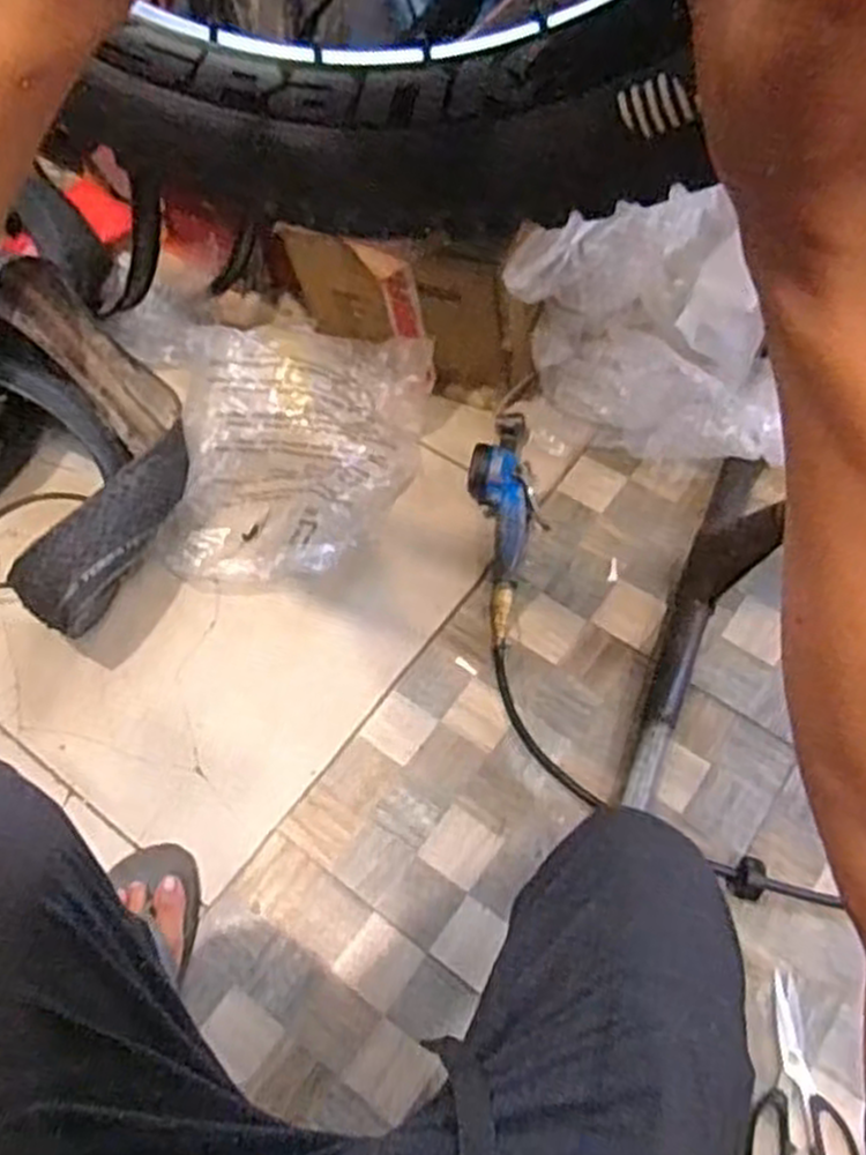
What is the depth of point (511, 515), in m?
1.082
